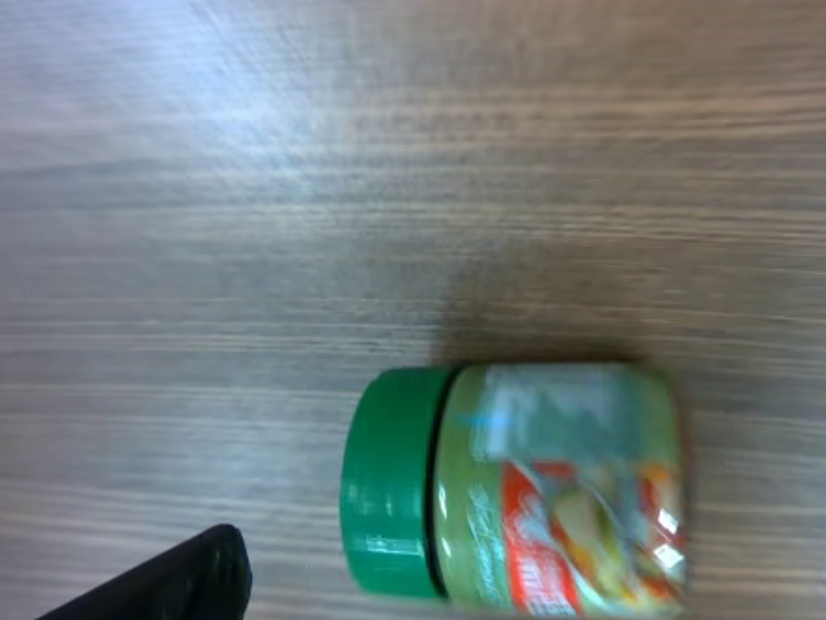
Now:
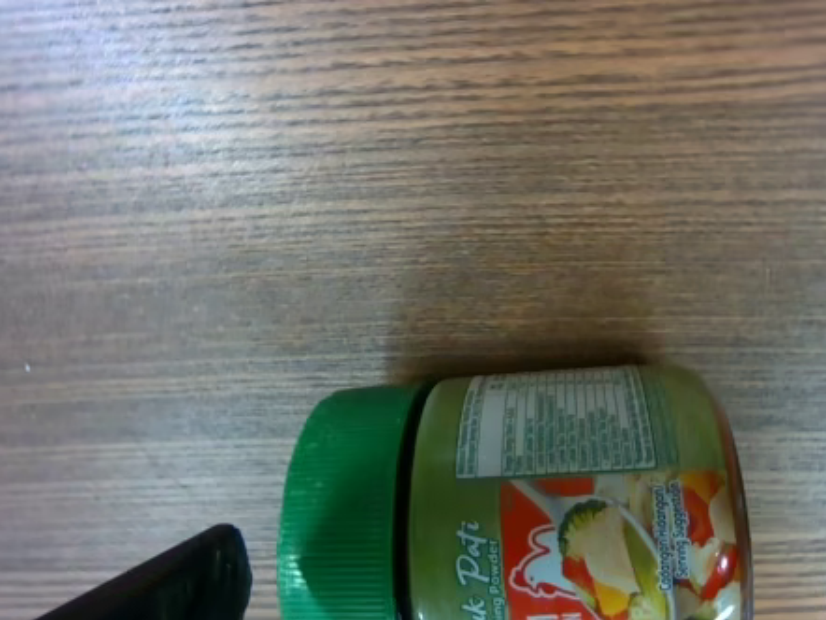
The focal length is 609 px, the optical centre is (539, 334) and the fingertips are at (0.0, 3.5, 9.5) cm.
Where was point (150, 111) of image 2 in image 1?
[266, 127]
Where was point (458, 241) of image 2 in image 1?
[491, 239]
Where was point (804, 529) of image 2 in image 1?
[772, 504]
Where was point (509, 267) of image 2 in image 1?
[530, 261]
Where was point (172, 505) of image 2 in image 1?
[249, 443]
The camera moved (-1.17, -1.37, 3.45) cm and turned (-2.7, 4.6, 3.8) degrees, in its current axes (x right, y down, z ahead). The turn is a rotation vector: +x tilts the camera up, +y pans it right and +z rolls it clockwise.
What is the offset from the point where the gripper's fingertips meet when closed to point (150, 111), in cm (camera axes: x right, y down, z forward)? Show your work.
Same point in image 1: (266, 127)
Lens distortion: small
Without the rotation = (266, 127) rotated by (2.7, -4.6, -3.8) degrees = (184, 106)
Parallax in x = 184 − 150 = 34 px
Pixels from centre = 184 − 539 = -355 px
Depth = (focal length × move right − pixels from centre × move ahead) / parallax = (609 × (-1.17) − (-355) × 3.45) / 34 = (-712.53 − (-1224.75)) / 34 = 512.22 / 34 = 15.1 cm
Right of the camera ≈ -9.8 cm
Down from the camera ≈ -5.7 cm
Offset = (right, down, depth) − fingertips = (-9.8, -5.7, 15.1) − (0.0, 3.5, 9.5) = (-9.8, -9.2, 5.6) cm
Between the fingers? no
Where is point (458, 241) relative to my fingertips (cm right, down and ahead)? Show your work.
Same point in image 1: (491, 239)
Lens distortion: small
Without the rotation = (491, 239) rotated by (2.7, -4.6, -3.8) degrees = (433, 213)
Parallax in y = 213 − 241 = -28 px
Pixels from centre = 213 − 334 = -121 px
Depth = (focal length × move down − pixels from centre × move ahead) / parallax = (609 × (-1.37) − (-121) × 3.45) / (-28) = (-834.33 − (-417.45)) / (-28) = -416.88 / (-28) = 14.9 cm
Right of the camera = (x − centre x) × depth / focal length = (458 − 539) × 14.9 / 609 = -2.0 cm
Down from the camera = (y − centre y) × depth / focal length = (241 − 334) × 14.9 / 609 = -2.3 cm
Offset = (right, down, depth) − fingertips = (-2.0, -2.3, 14.9) − (0.0, 3.5, 9.5) = (-2.0, -5.8, 5.4) cm
Between the fingers? no
